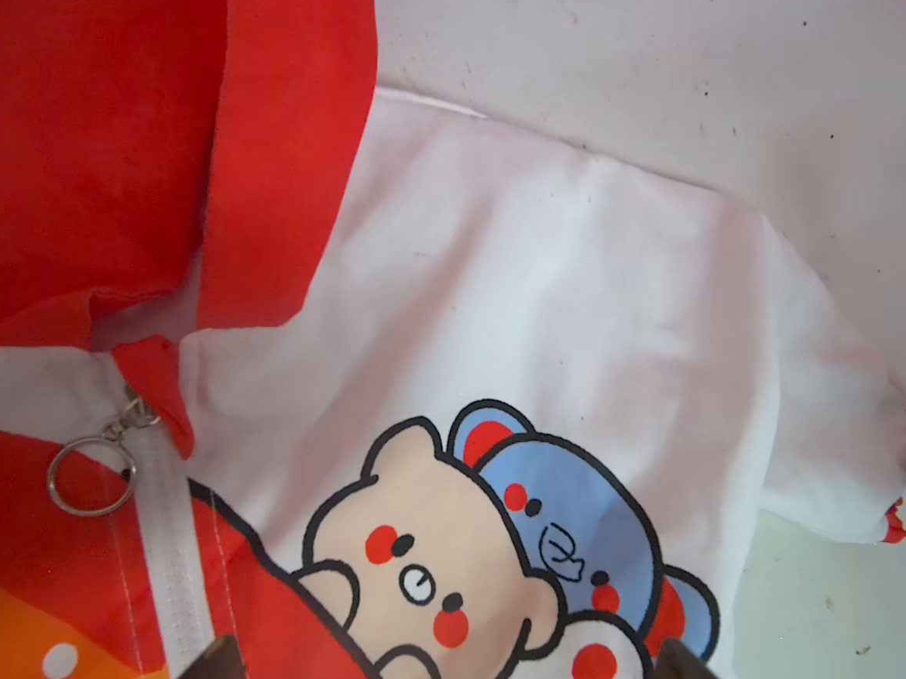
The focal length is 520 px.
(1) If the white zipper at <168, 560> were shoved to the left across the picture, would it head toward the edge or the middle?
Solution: the edge
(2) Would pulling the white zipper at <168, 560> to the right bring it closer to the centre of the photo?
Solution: yes
